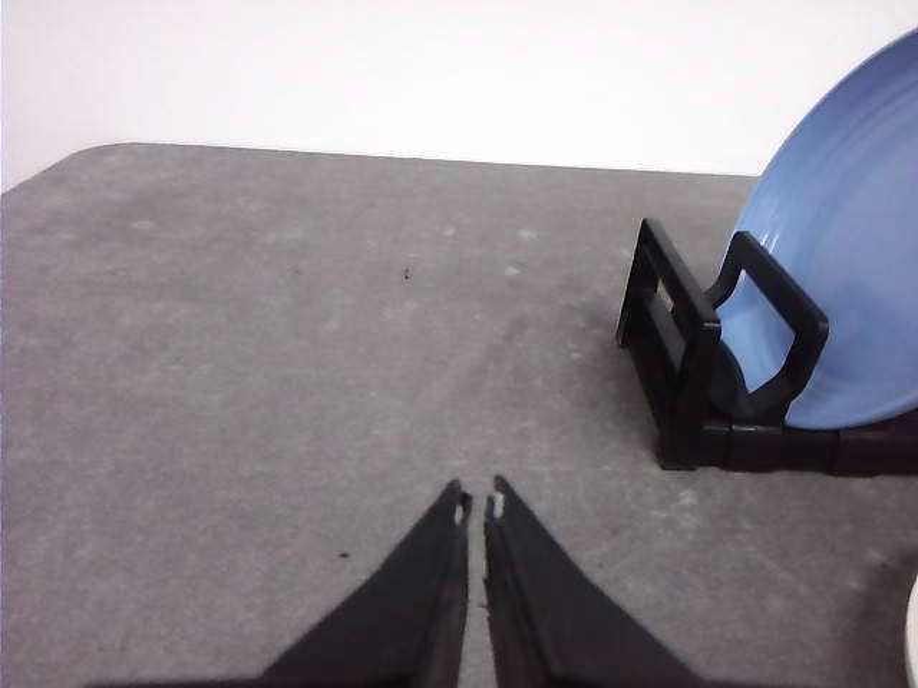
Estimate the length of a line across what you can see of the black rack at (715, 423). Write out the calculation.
Actual size ≈ 10.5 cm
Opposite edges: (764, 470), (773, 258)
Apparent size = √((773 − 764)² + (470 − 258)²) = 212 px
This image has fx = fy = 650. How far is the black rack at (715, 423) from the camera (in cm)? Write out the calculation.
Depth = focal length × actual size ÷ apparent size = 650 × 10.5 ÷ 212 = 32.2 cm
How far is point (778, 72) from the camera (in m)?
0.67
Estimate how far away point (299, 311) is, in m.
0.42
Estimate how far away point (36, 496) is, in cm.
27.3
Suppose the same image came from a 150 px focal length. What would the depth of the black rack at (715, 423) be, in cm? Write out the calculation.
Depth = focal length × actual size ÷ apparent size = 150 × 10.5 ÷ 212 = 7.4 cm
